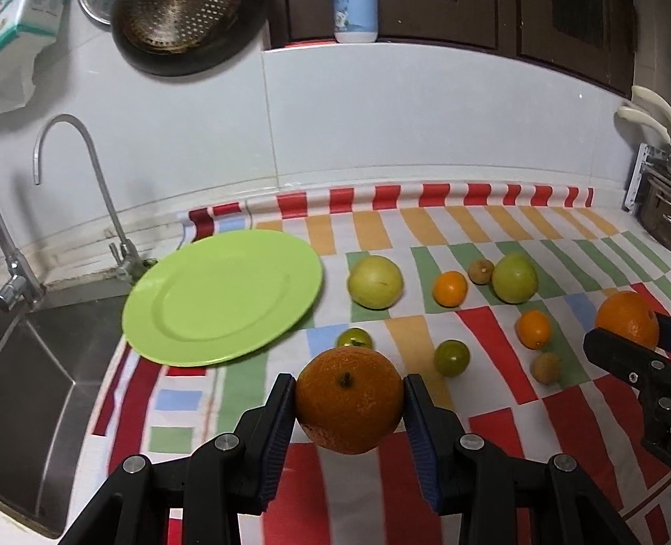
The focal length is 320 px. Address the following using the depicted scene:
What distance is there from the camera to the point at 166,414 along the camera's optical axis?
21.2 cm

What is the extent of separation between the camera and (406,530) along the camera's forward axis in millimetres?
140

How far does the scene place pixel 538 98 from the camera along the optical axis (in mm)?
387

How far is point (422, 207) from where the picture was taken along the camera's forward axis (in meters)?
0.469

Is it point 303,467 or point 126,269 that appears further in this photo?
point 126,269

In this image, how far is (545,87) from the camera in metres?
0.373

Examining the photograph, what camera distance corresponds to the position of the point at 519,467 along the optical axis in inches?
2.41

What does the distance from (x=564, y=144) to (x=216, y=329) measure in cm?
60.9

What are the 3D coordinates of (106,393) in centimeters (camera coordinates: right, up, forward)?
(-21.9, -10.8, 23.1)

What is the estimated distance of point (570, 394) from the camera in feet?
0.641

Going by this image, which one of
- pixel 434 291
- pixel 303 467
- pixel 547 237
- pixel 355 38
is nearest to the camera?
pixel 303 467

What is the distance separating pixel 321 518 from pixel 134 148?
504 mm

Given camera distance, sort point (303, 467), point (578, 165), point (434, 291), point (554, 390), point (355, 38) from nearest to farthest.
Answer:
point (303, 467) → point (554, 390) → point (434, 291) → point (355, 38) → point (578, 165)

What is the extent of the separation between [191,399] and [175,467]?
18.4 centimetres

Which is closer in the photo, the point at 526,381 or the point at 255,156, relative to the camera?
the point at 526,381

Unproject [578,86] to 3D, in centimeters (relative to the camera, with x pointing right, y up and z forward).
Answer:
(40.8, 33.6, 36.4)

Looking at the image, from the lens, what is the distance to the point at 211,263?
37.1 centimetres

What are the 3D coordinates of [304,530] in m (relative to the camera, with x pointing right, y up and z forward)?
(-0.020, -0.151, 0.144)

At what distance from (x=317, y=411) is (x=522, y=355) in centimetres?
22.0

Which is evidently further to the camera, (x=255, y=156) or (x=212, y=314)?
(x=255, y=156)

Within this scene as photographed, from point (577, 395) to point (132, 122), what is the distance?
2.012 feet

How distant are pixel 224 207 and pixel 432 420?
426 millimetres

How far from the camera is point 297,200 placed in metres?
0.445
